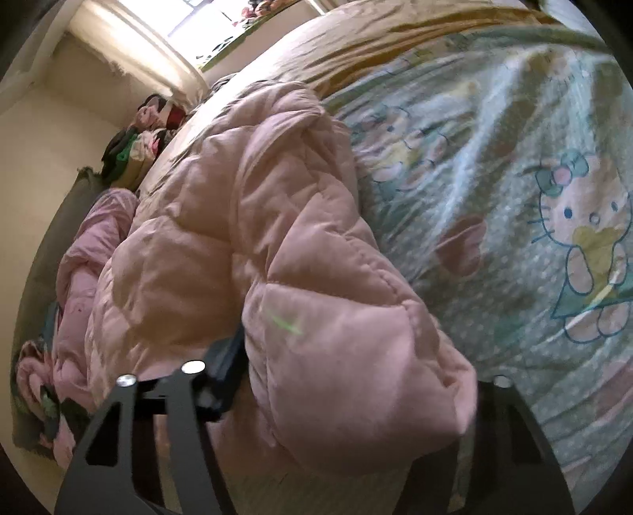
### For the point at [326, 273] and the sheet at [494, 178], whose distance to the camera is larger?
the sheet at [494, 178]

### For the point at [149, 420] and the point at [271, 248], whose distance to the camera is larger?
the point at [271, 248]

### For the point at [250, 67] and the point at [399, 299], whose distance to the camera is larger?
the point at [250, 67]

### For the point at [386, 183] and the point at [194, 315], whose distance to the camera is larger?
the point at [386, 183]

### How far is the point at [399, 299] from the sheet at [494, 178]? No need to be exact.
105 mm

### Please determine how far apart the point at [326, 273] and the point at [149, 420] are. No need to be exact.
85 mm

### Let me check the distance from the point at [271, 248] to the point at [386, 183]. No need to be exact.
101 mm

